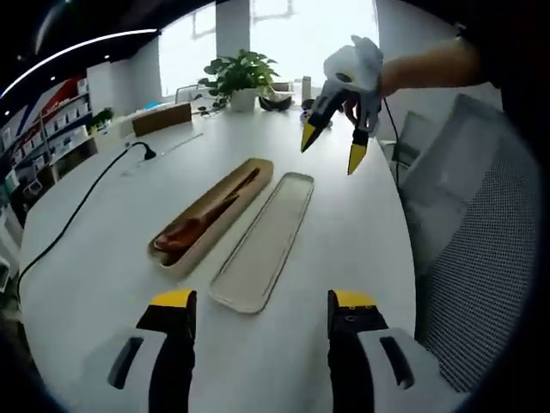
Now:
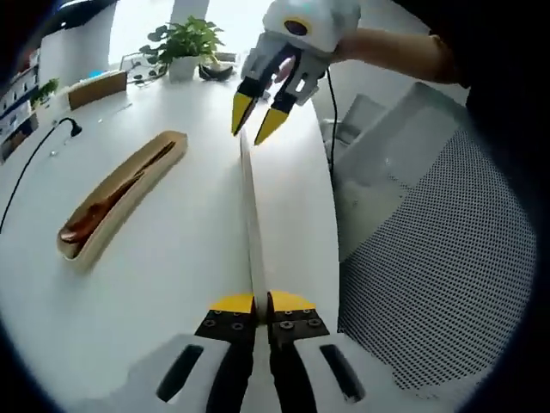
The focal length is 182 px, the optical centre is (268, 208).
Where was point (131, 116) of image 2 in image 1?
[204, 144]
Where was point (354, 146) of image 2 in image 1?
[415, 168]
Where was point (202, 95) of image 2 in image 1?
[266, 124]
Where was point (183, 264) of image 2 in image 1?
[283, 274]
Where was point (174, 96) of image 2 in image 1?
[240, 126]
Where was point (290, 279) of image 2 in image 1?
[373, 286]
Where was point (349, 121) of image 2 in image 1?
[404, 141]
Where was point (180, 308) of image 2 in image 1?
[279, 311]
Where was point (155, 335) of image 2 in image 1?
[251, 337]
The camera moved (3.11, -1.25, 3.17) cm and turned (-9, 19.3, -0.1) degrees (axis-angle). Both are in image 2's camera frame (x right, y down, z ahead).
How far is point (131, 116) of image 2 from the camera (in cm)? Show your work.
Same point in image 1: (204, 144)
Lens distortion: too large to triangulate
Estimated depth ~ 31.4 cm
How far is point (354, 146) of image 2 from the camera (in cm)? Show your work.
Same point in image 1: (415, 168)
Lens distortion: too large to triangulate
Estimated depth ~ 29.5 cm
